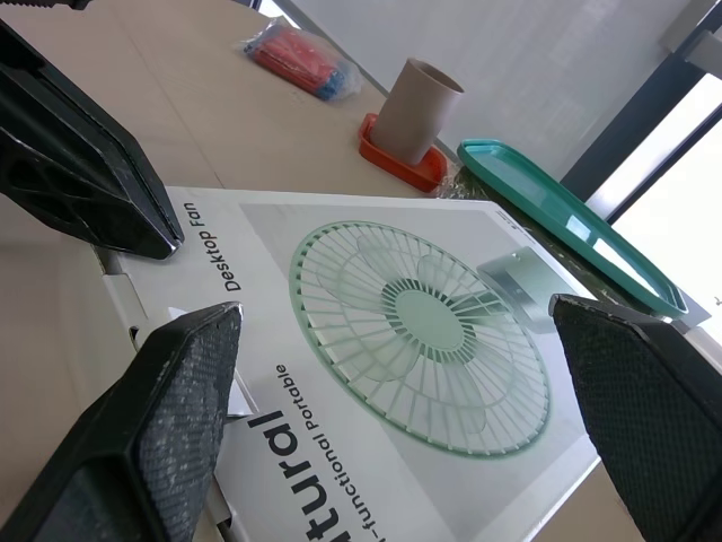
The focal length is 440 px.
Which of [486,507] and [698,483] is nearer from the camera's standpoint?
[698,483]

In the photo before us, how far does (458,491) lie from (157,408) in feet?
0.298

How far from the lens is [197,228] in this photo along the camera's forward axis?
0.509 feet

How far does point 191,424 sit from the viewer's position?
7.2 cm

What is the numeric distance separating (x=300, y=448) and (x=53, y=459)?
0.062m

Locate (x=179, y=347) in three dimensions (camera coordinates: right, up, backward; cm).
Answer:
(-2.9, -1.2, -7.2)

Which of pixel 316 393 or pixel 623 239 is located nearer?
pixel 316 393

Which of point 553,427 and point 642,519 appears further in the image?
point 553,427

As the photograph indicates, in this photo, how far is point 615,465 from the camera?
0.252 ft

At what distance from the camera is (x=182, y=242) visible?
0.460ft

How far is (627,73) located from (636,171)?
146mm

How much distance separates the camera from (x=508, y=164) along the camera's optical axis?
51.0 centimetres

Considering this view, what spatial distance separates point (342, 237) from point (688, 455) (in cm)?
14.7

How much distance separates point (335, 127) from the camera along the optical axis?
0.513m

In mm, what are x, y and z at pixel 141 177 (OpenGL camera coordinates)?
(-64, 28, -130)

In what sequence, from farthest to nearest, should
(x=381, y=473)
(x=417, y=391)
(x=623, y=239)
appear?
1. (x=623, y=239)
2. (x=417, y=391)
3. (x=381, y=473)

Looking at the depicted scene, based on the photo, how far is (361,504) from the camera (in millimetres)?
105

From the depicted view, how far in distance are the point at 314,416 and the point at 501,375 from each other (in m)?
0.084

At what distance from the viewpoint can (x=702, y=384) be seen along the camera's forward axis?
0.062 meters

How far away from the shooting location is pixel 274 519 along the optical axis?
0.094m

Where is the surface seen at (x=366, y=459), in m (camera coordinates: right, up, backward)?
(0.002, -0.049, -0.115)

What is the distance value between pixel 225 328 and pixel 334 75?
1.741 feet

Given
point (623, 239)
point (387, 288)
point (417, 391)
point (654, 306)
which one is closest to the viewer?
point (417, 391)
